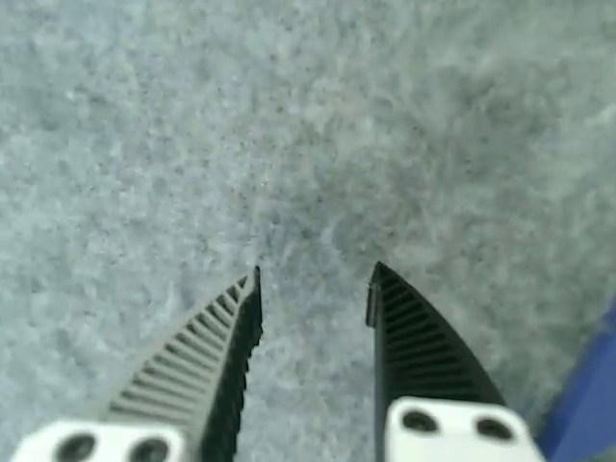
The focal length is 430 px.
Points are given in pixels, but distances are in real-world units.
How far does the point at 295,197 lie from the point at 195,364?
0.059 meters

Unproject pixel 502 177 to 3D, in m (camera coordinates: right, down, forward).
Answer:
(0.058, -0.016, 0.129)

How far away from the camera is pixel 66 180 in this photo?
0.132 metres

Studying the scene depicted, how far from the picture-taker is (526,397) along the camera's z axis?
144 millimetres

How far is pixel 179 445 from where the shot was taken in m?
0.069

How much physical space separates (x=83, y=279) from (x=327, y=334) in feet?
0.261

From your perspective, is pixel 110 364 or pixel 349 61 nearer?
pixel 349 61

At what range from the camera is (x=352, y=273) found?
13.6cm

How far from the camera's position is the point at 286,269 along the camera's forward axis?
136mm

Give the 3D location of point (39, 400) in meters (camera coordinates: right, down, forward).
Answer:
(-0.090, 0.057, 0.147)

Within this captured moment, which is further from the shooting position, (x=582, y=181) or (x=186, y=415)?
(x=582, y=181)

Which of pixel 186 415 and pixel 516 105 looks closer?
pixel 186 415

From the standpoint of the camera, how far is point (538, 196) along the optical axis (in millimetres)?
129

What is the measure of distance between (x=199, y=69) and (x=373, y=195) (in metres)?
0.062

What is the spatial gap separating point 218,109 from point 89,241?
0.058 m

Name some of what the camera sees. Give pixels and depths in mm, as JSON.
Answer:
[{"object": "grey carpet", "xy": [385, 115], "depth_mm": 125}]

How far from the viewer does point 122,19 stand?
0.120m

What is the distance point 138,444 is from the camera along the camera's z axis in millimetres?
69
